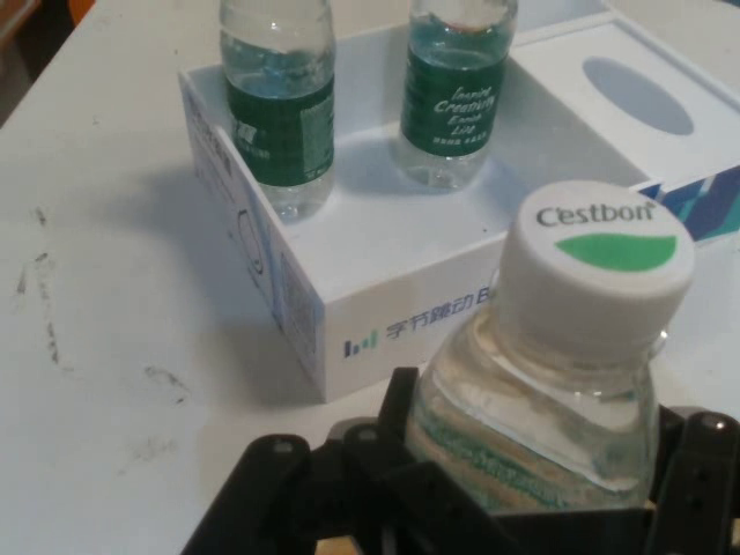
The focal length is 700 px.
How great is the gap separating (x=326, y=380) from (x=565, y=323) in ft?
0.714

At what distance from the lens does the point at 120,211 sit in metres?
0.433

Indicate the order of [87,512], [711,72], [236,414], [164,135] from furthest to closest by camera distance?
[711,72] > [164,135] > [236,414] > [87,512]

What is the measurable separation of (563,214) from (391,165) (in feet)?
1.142

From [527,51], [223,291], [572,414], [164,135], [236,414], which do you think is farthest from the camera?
[164,135]

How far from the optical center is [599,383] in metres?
0.138

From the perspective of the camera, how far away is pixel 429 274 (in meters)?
0.317

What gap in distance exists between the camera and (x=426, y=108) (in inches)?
16.51

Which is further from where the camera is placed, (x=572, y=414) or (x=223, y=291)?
(x=223, y=291)

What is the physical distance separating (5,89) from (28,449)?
0.695 metres

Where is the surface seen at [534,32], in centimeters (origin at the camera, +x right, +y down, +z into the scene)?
(10.8, -16.1, 46.6)

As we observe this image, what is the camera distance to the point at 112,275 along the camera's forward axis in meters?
0.398

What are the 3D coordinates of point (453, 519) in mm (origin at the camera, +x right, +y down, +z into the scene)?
(12, 35, 101)

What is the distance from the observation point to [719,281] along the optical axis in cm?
42.9

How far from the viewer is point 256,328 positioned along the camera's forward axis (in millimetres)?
379

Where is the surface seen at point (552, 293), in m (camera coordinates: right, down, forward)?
(0.033, 0.003, 0.128)

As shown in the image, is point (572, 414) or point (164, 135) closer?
point (572, 414)

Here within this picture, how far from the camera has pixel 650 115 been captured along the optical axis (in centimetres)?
41.8

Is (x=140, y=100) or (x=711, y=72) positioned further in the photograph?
(x=711, y=72)

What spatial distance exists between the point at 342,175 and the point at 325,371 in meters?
0.179

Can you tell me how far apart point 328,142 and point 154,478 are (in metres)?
0.203

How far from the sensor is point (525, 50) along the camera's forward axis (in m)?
0.453

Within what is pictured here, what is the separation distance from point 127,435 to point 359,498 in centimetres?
24.0
